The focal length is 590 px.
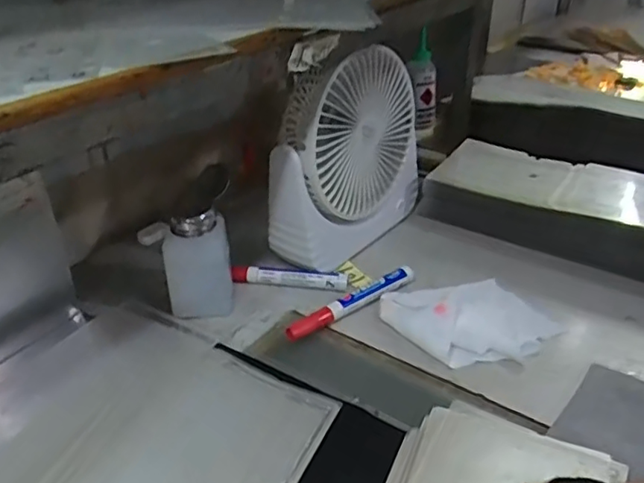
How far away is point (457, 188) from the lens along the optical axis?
0.640 metres

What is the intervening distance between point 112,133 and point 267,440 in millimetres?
237

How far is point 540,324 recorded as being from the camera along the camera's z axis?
0.511 meters

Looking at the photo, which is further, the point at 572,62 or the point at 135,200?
the point at 572,62

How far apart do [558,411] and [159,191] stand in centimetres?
54.5

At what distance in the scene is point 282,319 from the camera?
54.0cm

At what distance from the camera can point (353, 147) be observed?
22.44 inches

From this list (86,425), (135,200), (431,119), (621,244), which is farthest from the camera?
(431,119)

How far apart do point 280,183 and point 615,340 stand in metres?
0.324

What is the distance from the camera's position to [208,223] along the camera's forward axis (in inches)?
20.08

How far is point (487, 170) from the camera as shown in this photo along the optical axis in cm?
66.8

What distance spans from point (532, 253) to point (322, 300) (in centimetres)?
23.6

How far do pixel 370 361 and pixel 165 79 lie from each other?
28.2cm

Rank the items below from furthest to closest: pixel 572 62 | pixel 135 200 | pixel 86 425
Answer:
pixel 572 62 > pixel 135 200 > pixel 86 425

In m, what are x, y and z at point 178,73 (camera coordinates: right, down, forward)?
(-0.083, -0.097, 0.340)

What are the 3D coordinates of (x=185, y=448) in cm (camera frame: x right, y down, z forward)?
(-9.5, 14.4, 40.9)

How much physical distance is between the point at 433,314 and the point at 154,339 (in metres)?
0.237

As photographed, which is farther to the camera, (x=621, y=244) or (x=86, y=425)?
(x=621, y=244)

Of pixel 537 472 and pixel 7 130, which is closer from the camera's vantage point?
pixel 7 130

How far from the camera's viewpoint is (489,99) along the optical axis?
0.820 metres

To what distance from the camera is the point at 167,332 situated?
499 mm

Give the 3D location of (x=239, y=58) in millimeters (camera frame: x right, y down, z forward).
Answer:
(-53, -118, 377)

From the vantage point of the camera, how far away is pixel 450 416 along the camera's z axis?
0.402 m
